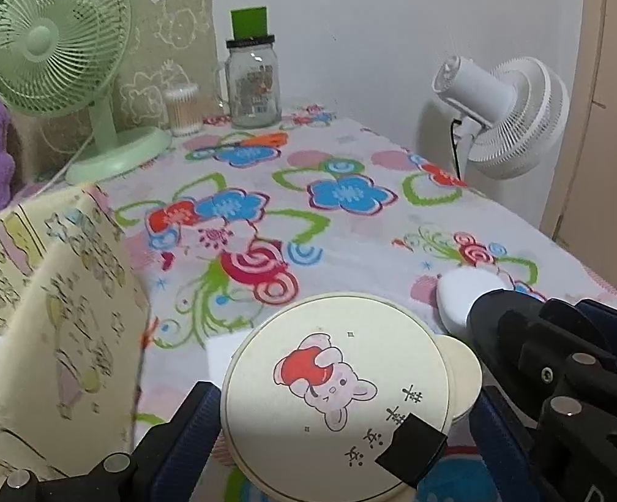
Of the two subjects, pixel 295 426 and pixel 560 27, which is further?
pixel 560 27

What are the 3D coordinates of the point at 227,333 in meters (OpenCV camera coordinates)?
(-0.049, 0.048, 0.217)

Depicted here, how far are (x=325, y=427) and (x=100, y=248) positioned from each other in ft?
0.467

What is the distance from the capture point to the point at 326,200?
1.115 ft

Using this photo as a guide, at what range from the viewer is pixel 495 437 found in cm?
7.9

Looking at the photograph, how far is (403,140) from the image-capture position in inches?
32.80

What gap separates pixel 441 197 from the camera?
13.23 inches

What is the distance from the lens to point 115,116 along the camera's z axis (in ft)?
1.857

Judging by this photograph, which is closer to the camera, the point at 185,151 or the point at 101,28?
the point at 101,28

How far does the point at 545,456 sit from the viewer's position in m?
0.054

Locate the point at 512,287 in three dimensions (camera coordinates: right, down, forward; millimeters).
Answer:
(139, 23, 230)

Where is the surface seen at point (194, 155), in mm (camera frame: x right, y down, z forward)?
(-151, -127, 473)

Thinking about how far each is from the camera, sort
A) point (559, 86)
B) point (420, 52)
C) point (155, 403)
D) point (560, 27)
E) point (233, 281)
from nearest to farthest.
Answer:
1. point (155, 403)
2. point (233, 281)
3. point (559, 86)
4. point (420, 52)
5. point (560, 27)

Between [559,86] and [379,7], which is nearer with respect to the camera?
[559,86]

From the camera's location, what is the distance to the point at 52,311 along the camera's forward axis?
4.49 inches

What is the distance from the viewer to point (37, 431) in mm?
84

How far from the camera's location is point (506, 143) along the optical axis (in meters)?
0.633

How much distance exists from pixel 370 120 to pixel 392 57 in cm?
14.9

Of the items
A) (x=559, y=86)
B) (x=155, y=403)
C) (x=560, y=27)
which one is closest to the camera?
(x=155, y=403)

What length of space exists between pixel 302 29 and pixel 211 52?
6.74 inches

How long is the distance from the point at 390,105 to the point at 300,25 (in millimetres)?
274

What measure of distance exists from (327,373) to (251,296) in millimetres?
139

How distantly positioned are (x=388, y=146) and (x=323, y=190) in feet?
0.478
